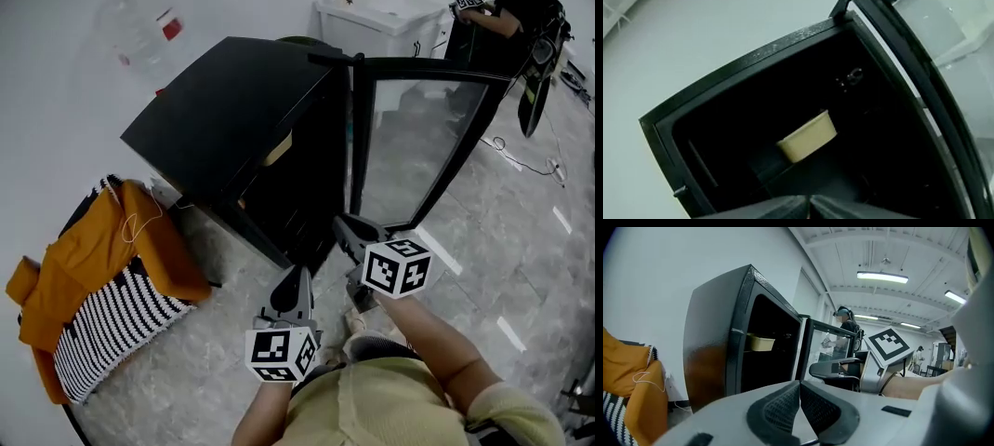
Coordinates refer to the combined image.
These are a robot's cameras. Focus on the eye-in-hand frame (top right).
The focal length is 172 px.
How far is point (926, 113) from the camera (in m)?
0.259
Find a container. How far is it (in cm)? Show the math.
Pixel: (809, 138)
Opposite edges: (784, 154), (832, 122)
Size in the image = sqrt((832 - 784)^2 + (154 - 122)^2) = 58 px
Actual size ≈ 9.8 cm
Depth = focal length * actual size / size in the image = 172 * 9.8 / 58 = 29.1 cm
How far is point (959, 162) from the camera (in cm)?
21.3
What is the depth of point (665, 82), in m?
1.034
